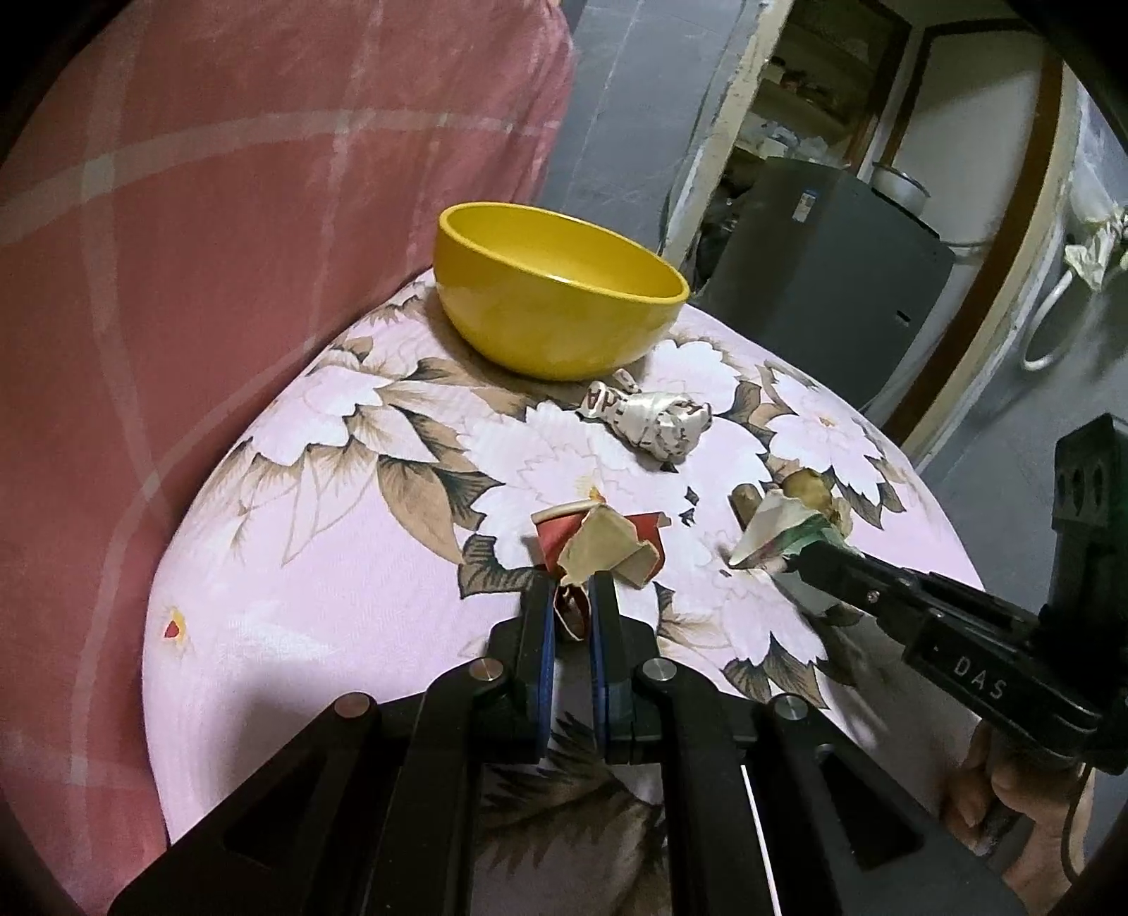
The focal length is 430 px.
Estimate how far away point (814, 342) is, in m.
0.979
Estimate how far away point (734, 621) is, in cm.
14.2
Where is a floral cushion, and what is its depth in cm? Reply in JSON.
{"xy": [339, 536], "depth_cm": 11.1}
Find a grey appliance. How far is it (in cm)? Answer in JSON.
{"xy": [832, 240], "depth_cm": 78.7}
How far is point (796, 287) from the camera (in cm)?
88.9
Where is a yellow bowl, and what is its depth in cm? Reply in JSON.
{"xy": [558, 296], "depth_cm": 16.2}
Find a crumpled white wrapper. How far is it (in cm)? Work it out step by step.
Location: (653, 420)
Opposite edges: (599, 382), (696, 444)
Apparent size = √((696 − 599)² + (444 − 382)²) = 115 px
True size ≈ 5.4 cm
Depth = focal length × true size ÷ apparent size = 430 × 5.4 ÷ 115 = 20.2 cm
